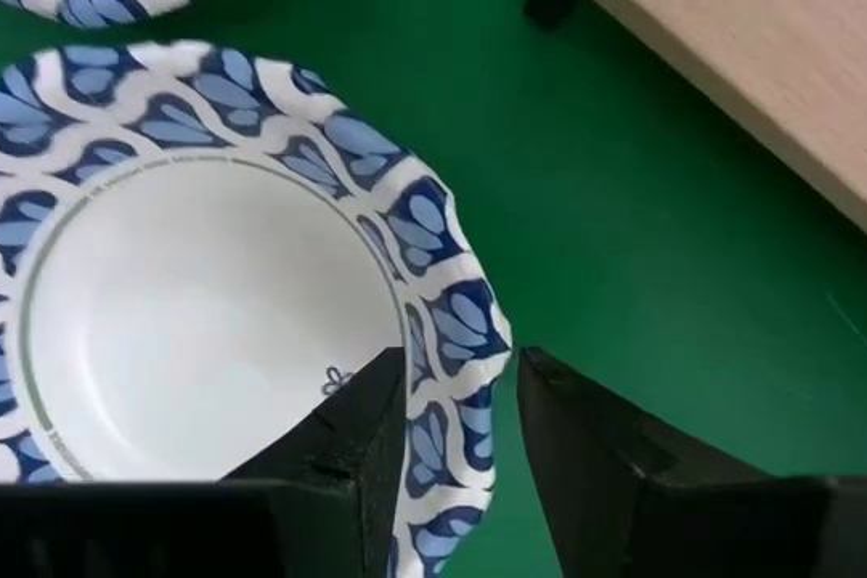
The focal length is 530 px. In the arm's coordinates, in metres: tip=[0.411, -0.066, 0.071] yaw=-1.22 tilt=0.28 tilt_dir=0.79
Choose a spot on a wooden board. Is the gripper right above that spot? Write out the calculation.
Wooden board: at (818, 69)
Going straight down, the gripper lands at: (479, 358)
Offset right in the picture ≈ 0.071 m
Offset up in the picture ≈ 0.067 m
Picture right, in the arm's axes = (cos(yaw), sin(yaw)) = (cos(-1.22), sin(-1.22)) = (0.344, -0.939)
Picture up, in the arm's axes = (-sin(yaw), cos(yaw)) = (0.939, 0.344)
Move = offset right × picture right + offset up × picture up = 0.071 × (0.344, -0.939) + 0.067 × (0.939, 0.344) = (0.087, -0.044) m
Goal = tip + move = (0.411, -0.066) + (0.087, -0.044) = (0.498, -0.110) m
Distance to move = √(0.087² + (-0.044)²) = 0.097 m
Lined up (within 0.02 m)? 0.097 ≥ 0.02, so no
